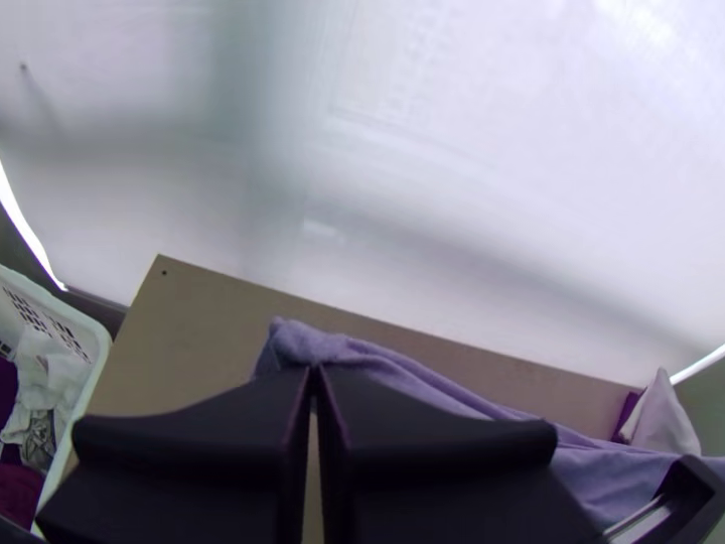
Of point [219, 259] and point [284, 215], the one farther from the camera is point [219, 259].
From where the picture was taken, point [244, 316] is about 42.3 cm away.
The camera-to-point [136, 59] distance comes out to 23.4 cm.
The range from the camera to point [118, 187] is 37.7 cm.
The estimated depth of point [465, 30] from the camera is 21.3 cm.
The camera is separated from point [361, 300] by 53.3 cm.
